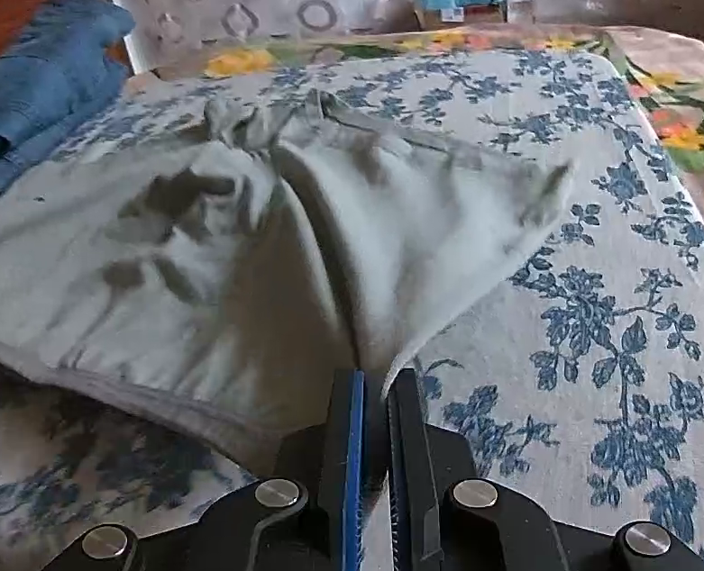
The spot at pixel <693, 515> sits 16.2 cm from the camera.
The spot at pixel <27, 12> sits 105.9 cm from the camera.
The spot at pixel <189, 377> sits 24.0 cm from the camera.
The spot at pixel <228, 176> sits 36.0 cm from the camera.
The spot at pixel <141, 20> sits 214.5 cm from the camera.
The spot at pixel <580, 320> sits 24.1 cm from the camera.
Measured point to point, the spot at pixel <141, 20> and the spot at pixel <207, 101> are 201.3 cm apart.
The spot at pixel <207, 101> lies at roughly 53.4 cm from the camera.
